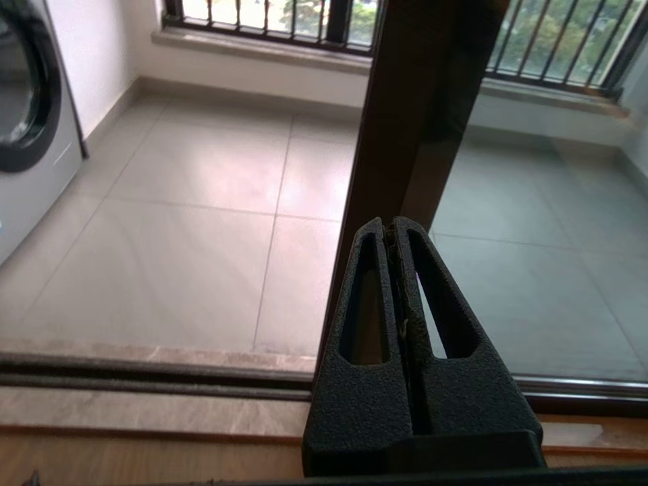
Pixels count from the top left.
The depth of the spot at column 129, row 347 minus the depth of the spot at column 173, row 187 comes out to -0.3 m.
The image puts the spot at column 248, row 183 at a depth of 1.5 m.
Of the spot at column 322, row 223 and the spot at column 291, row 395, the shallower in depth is the spot at column 291, row 395.
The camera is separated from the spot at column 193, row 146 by 1.6 m.
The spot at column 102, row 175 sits 1.4 m from the camera.
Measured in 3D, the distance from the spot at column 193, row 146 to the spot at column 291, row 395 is 1.0 m.
